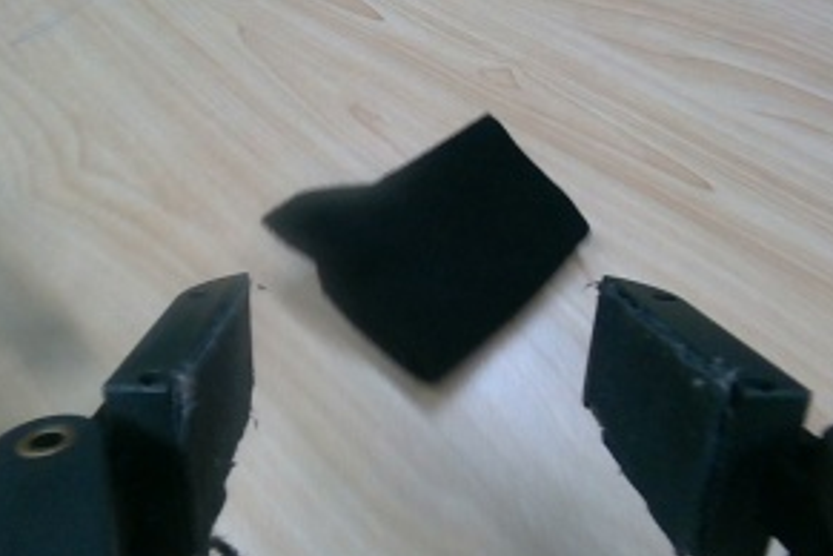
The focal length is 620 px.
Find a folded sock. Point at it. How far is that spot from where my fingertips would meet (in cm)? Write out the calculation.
Where the fingertips would meet: at (408, 331), depth ≈ 11.2 cm
Folded sock: at (442, 245), depth ≈ 21.0 cm
Ahead = object depth − fingertip depth = 21.0 − 11.2 = 9.8 cm
Right of the fingertips ≈ 1.9 cm
Down from the fingertips ≈ -2.3 cm
Distance = √(ahead² + right² + down²) = √(9.8² + 1.9² + (-2.3)²) = 10.2 cm
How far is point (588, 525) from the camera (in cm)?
18.3
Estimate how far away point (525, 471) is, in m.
0.193
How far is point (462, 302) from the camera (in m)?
0.206
